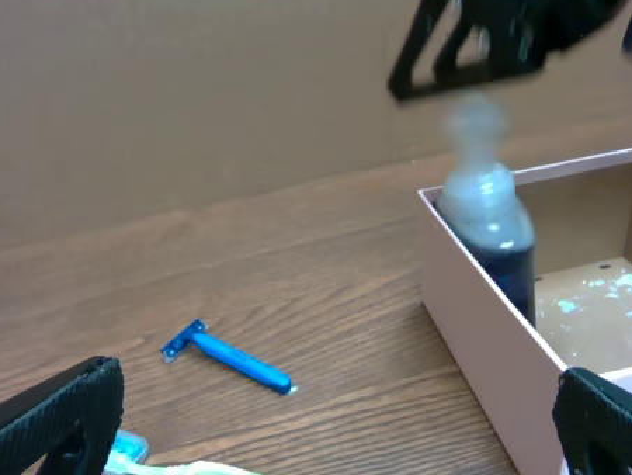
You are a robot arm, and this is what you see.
For the bottle at [481, 208] to switch to the other side of the gripper, must it move left or right in the camera's view?
A. left B. right
A.
If you counted objects on each side of the photo's vertical midline, which side's count, right or left, would include the bottle at [481, 208]?
A. right B. left
A.
